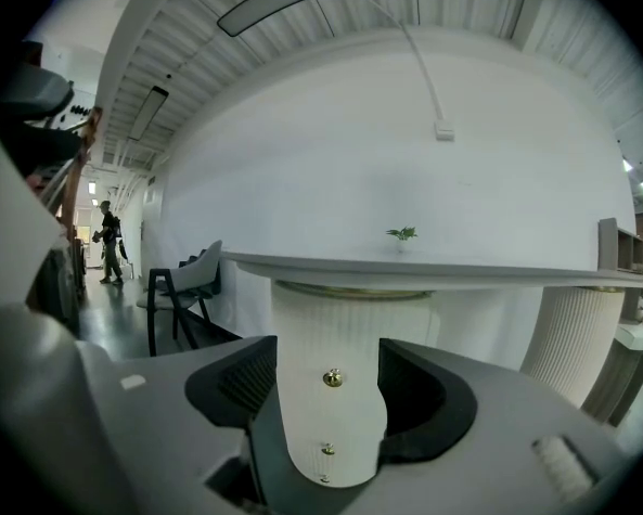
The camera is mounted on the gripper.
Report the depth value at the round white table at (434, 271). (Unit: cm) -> 11.2
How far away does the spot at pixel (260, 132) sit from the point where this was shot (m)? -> 0.922
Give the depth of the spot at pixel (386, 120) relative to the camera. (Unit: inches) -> 24.5
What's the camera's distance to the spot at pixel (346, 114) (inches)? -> 27.4
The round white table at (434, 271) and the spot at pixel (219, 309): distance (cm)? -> 137.1
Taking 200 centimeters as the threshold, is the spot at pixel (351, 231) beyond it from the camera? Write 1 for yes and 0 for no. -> 0
